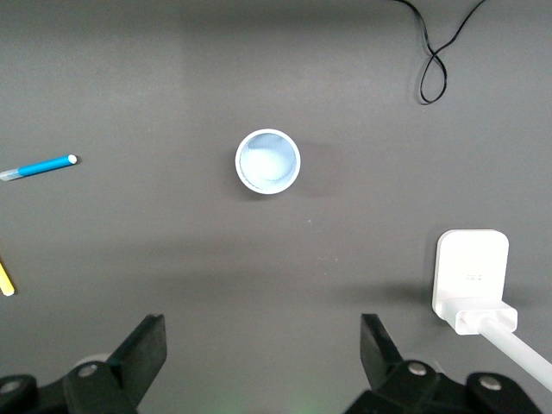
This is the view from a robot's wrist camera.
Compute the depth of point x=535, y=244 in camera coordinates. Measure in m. The camera is 0.589m from point x=535, y=244.
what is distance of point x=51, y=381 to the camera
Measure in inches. 25.8in, roughly.
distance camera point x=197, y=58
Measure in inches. It's roughly 20.8in from the lens.
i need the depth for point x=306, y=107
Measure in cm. The depth is 54.4cm.
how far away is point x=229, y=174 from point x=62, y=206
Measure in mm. Roughly 302mm in a straight line.
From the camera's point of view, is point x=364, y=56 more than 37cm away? yes
